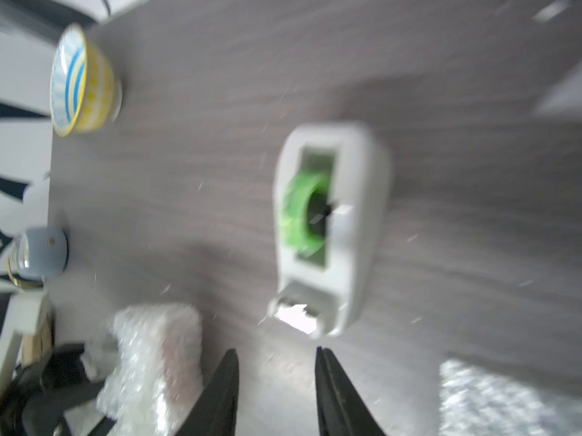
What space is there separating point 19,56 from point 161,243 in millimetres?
523

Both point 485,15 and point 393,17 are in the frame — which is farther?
point 393,17

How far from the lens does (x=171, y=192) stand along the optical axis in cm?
28.8

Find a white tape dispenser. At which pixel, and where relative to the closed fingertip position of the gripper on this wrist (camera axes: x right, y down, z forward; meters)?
[331,226], offset (0.023, -0.047, 0.037)

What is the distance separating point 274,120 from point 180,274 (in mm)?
189

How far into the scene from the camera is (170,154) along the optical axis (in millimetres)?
291

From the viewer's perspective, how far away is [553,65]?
12.1cm

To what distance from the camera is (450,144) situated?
0.143m

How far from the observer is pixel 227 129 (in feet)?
0.789

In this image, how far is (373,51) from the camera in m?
0.168

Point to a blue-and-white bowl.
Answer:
(82, 79)

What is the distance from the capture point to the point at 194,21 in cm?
27.3

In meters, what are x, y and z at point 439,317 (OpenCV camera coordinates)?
(0.086, 0.054, 0.143)

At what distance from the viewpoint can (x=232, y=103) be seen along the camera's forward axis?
238mm

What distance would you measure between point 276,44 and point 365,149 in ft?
0.484

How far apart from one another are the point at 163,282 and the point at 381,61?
0.985 feet

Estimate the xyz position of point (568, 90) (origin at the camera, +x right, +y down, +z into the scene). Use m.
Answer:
(0.130, -0.056, 0.118)

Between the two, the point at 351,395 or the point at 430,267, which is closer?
the point at 351,395

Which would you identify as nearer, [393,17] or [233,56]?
[393,17]
